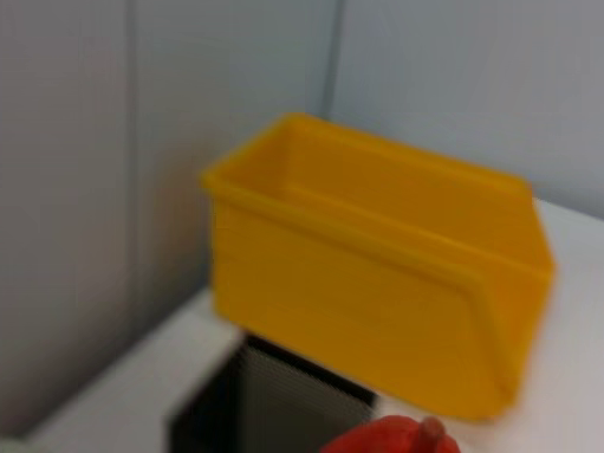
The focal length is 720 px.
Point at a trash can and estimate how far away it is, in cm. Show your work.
Position in the image: (377, 258)
Opposite edges: (212, 218), (541, 314)
Apparent size = √((541 − 212)² + (314 − 218)²) = 343 px
Actual size ≈ 21.8 cm
Depth = focal length × actual size ÷ apparent size = 720 × 21.8 ÷ 343 = 45.8 cm
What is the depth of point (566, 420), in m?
0.47
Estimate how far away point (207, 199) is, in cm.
62.5
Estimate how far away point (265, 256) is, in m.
0.48
